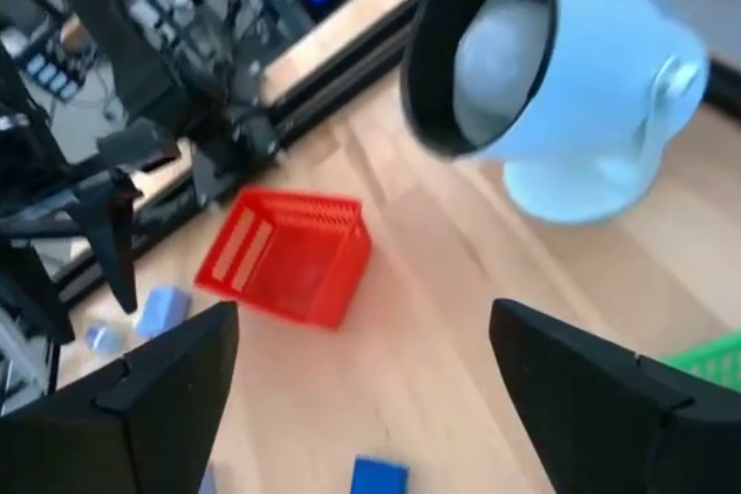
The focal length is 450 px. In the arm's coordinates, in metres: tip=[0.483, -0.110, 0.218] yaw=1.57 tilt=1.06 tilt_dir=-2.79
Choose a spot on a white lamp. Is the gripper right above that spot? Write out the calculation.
White lamp: at (574, 74)
Spot straight below the gripper: (538, 454)
Error right in the picture ≈ 0.075 m
Error up in the picture ≈ 0.132 m
Picture right, in the arm's axes = (cos(yaw), sin(yaw)) = (cos(1.57), sin(1.57)) = (0.001, 1.000)
Picture up, in the arm's axes = (-sin(yaw), cos(yaw)) = (-1.000, 0.001)
Move = error right · picture right + error up · picture up = 0.075 · (0.001, 1.000) + 0.132 · (-1.000, 0.001) = (-0.132, 0.075) m
Target = tip + move = (0.483, -0.110) + (-0.132, 0.075) = (0.351, -0.035) m
Length of the move = √((-0.132)² + 0.075²) = 0.152 m
Lined up (within 0.02 m)? 0.152 ≥ 0.02, so no
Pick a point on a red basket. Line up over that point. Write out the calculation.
Red basket: at (288, 254)
Spot straight below the gripper: (538, 454)
Error right in the picture ≈ -0.192 m
Error up in the picture ≈ 0.204 m
Picture right, in the arm's axes = (cos(yaw), sin(yaw)) = (cos(1.57), sin(1.57)) = (0.001, 1.000)
Picture up, in the arm's axes = (-sin(yaw), cos(yaw)) = (-1.000, 0.001)
Move = error right · picture right + error up · picture up = -0.192 · (0.001, 1.000) + 0.204 · (-1.000, 0.001) = (-0.204, -0.192) m
Target = tip + move = (0.483, -0.110) + (-0.204, -0.192) = (0.279, -0.302) m
Length of the move = √((-0.204)² + (-0.192)²) = 0.280 m
Lined up before moving (within 0.02 m)? 0.280 ≥ 0.02, so no
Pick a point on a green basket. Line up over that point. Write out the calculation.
Green basket: at (727, 361)
Spot straight below the gripper: (538, 454)
Error right in the picture ≈ 0.100 m
Error up in the picture ≈ 0.028 m
Picture right, in the arm's axes = (cos(yaw), sin(yaw)) = (cos(1.57), sin(1.57)) = (0.001, 1.000)
Picture up, in the arm's axes = (-sin(yaw), cos(yaw)) = (-1.000, 0.001)
Move = error right · picture right + error up · picture up = 0.100 · (0.001, 1.000) + 0.028 · (-1.000, 0.001) = (-0.028, 0.100) m
Target = tip + move = (0.483, -0.110) + (-0.028, 0.100) = (0.455, -0.010) m
Length of the move = √((-0.028)² + 0.100²) = 0.104 m
Lined up before moving (within 0.02 m)? 0.104 ≥ 0.02, so no
